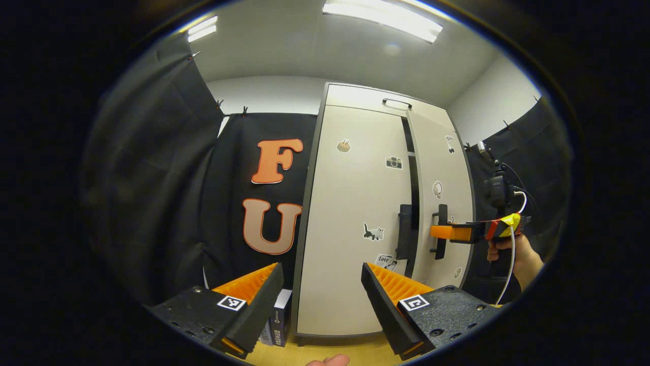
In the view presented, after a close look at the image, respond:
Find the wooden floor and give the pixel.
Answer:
(325,353)

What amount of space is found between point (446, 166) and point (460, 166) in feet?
0.28

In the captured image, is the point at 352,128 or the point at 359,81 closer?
the point at 352,128

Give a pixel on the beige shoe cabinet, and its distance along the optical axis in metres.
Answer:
[351, 213], 0.366 metres

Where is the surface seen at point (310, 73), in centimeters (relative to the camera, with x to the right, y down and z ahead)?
(-21.1, -205.3, 201.7)

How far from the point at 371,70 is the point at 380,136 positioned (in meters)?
2.30

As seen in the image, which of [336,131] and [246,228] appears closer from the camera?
[336,131]

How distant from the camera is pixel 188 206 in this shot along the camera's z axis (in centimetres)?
58.5

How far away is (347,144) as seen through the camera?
42.4cm

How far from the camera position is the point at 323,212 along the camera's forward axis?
1.202ft

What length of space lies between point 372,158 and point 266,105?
6.518ft

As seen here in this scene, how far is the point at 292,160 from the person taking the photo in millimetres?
877

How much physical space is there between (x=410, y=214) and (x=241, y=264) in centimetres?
89.6

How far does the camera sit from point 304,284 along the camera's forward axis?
1.052ft

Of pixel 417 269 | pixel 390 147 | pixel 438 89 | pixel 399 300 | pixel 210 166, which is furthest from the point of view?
pixel 438 89

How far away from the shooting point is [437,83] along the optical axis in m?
1.50

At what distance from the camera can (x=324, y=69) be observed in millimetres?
1912

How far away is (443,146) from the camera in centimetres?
41.6

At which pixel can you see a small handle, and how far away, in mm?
[397,101], 494 mm

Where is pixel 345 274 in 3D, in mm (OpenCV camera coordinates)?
(51, 235, 328)
